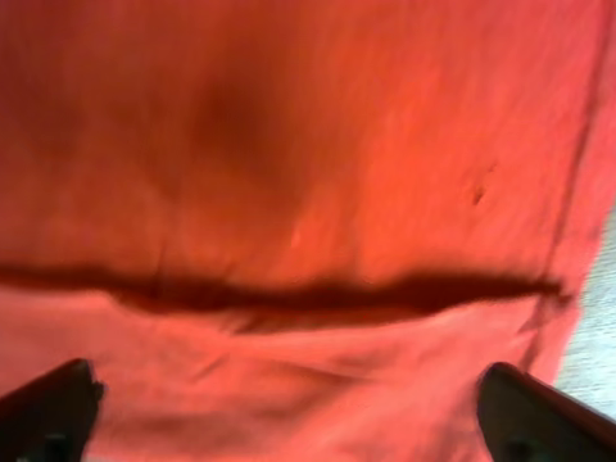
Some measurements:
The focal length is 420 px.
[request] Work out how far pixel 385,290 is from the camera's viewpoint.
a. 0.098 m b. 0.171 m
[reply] b
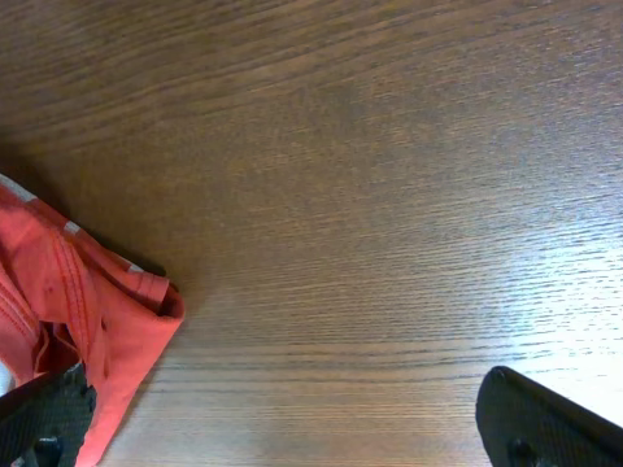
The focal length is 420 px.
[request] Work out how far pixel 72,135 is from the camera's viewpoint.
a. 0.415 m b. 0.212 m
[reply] b
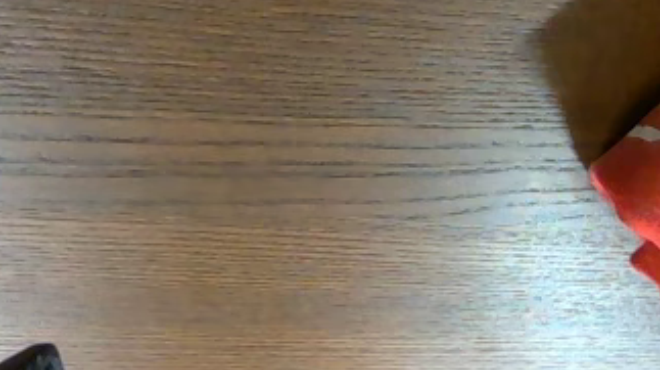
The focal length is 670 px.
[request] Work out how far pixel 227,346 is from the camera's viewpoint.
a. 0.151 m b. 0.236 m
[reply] b
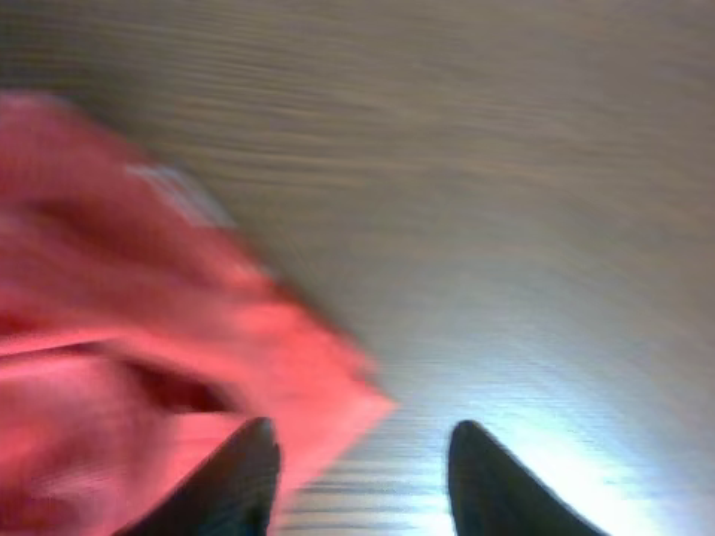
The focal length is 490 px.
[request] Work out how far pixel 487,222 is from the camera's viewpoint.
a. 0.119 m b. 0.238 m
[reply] b
